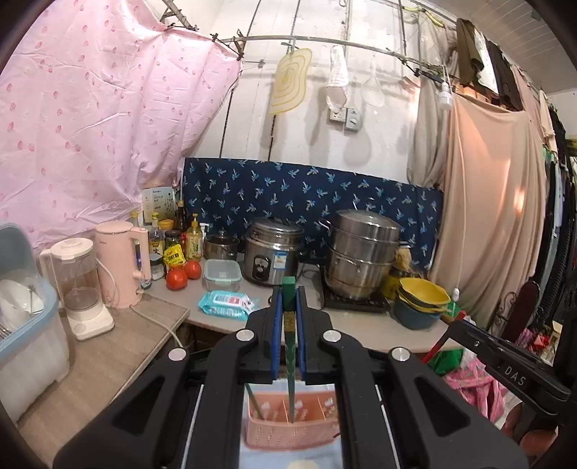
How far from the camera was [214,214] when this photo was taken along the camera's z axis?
1.20 m

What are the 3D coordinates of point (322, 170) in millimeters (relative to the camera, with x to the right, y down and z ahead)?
(169, -317, 1065)

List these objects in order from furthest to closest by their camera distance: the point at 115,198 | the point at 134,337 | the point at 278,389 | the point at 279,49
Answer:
the point at 279,49 → the point at 115,198 → the point at 134,337 → the point at 278,389

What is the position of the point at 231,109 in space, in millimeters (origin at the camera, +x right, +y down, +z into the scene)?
(-339, -735, 1126)

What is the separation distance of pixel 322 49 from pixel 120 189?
4.350 feet

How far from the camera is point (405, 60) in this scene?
0.88 m

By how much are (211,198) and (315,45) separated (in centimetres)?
114.5

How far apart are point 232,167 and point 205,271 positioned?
57.1 cm

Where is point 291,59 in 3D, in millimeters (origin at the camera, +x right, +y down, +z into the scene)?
(15, -877, 863)

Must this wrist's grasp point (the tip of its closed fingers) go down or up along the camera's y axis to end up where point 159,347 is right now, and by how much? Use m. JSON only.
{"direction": "down", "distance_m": 0.256}

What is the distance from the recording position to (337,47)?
0.81 metres

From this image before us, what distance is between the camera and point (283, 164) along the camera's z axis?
107.3cm

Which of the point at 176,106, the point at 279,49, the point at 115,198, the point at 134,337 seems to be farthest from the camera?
the point at 279,49

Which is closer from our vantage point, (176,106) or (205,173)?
(176,106)

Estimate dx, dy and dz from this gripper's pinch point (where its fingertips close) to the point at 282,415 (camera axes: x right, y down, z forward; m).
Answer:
(-0.012, 0.297, 0.174)

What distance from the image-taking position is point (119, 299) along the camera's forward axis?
1.652 feet

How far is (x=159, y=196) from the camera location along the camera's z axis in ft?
3.21

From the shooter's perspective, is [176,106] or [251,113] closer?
[176,106]

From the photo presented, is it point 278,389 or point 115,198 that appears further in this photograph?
point 115,198

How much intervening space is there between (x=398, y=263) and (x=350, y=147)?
68.2 cm

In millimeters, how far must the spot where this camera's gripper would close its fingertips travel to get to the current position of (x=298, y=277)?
967

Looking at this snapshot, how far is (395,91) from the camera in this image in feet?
3.41

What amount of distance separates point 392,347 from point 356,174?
812mm

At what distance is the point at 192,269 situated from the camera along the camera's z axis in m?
0.84

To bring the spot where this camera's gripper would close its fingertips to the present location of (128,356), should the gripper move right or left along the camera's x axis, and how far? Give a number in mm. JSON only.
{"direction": "left", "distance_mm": 381}

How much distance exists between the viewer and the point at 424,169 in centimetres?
104.3

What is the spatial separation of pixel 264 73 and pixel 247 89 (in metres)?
0.15
